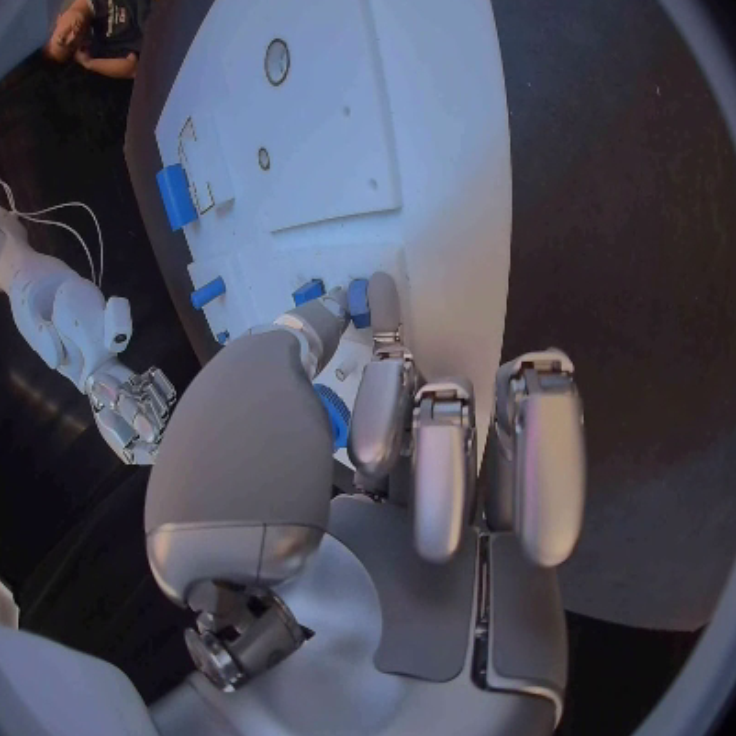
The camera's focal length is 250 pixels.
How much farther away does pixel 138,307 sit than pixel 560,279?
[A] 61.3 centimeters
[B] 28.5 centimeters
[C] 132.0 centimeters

[A] 61.3 centimeters

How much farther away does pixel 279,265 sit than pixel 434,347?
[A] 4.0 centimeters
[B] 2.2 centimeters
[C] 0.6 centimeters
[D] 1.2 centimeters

[A] 4.0 centimeters

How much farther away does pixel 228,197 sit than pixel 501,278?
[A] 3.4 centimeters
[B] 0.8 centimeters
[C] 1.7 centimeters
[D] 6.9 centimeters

[D] 6.9 centimeters

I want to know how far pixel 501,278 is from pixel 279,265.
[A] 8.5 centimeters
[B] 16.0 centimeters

[B] 16.0 centimeters

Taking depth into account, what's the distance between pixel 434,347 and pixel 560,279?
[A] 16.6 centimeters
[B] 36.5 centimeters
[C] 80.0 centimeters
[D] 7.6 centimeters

[D] 7.6 centimeters

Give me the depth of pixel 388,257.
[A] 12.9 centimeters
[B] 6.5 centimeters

[A] 12.9 centimeters

